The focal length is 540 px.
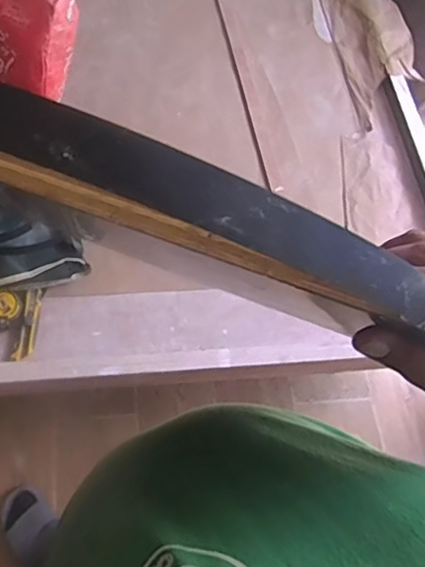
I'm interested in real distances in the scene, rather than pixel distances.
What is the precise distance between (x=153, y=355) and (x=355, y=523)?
776mm

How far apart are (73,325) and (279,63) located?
0.814m

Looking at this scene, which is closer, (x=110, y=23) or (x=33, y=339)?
(x=33, y=339)

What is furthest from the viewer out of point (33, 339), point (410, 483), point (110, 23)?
point (110, 23)

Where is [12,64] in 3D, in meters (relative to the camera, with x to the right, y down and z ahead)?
(-0.379, -0.419, 0.931)

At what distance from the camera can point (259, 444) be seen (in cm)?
38.2

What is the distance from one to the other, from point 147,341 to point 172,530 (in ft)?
2.650

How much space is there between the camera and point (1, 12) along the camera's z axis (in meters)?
0.833

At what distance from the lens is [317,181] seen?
1.232 meters

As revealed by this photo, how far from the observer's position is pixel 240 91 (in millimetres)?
1277

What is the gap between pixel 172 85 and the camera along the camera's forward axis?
4.157ft

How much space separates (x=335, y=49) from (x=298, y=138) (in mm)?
293

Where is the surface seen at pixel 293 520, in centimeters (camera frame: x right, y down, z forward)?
(3.7, 11.4, 30.6)

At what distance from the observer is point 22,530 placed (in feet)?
4.051

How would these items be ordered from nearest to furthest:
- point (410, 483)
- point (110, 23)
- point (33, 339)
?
point (410, 483) → point (33, 339) → point (110, 23)

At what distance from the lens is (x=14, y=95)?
0.165 meters

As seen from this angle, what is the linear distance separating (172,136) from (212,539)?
1.062m

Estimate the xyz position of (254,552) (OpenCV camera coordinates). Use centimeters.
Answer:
(1.7, 12.1, 28.6)

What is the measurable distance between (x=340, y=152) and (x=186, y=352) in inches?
22.98

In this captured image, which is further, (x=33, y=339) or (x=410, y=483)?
(x=33, y=339)

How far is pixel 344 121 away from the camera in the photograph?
4.256ft

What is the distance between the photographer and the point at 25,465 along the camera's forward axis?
4.204 ft
